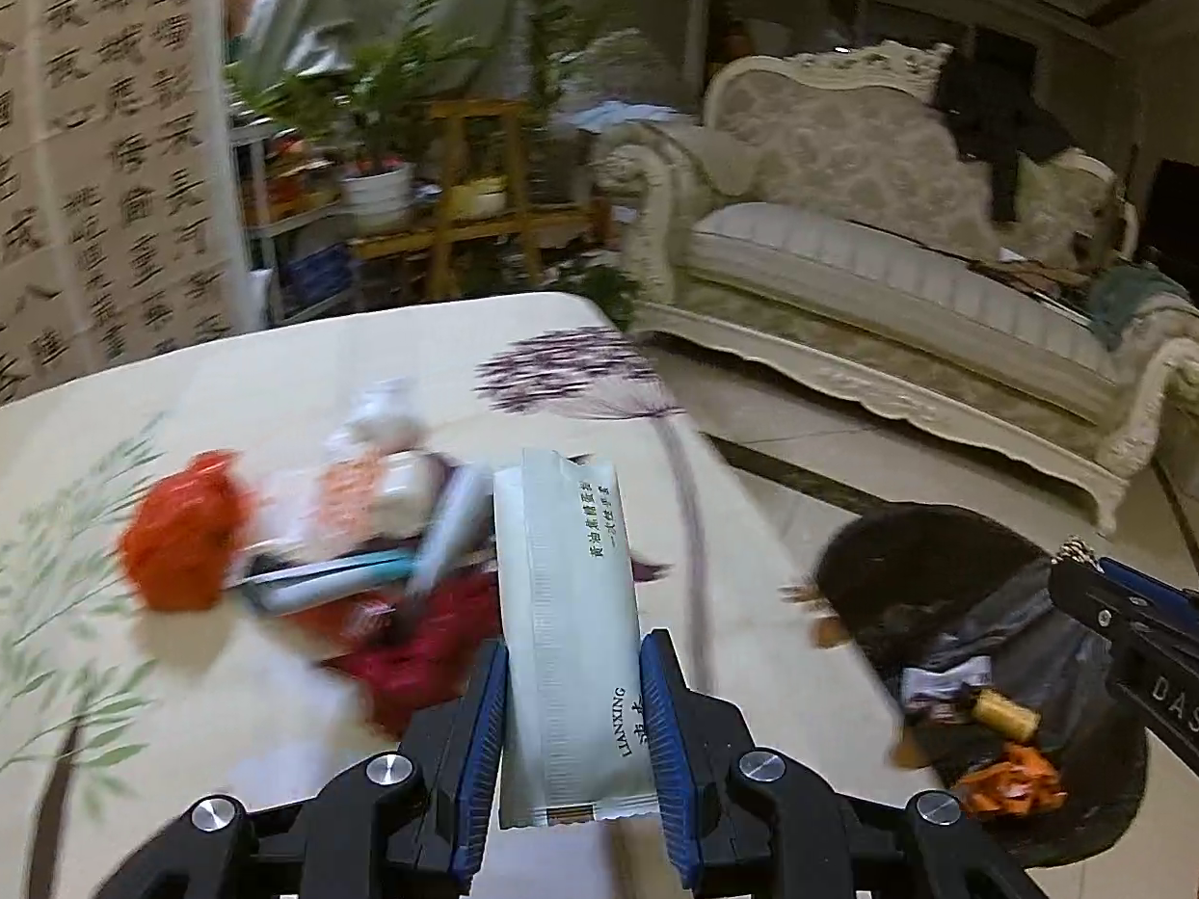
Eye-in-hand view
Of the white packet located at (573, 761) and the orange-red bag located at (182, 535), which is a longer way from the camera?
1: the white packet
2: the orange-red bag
2
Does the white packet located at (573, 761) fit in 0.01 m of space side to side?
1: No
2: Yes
1
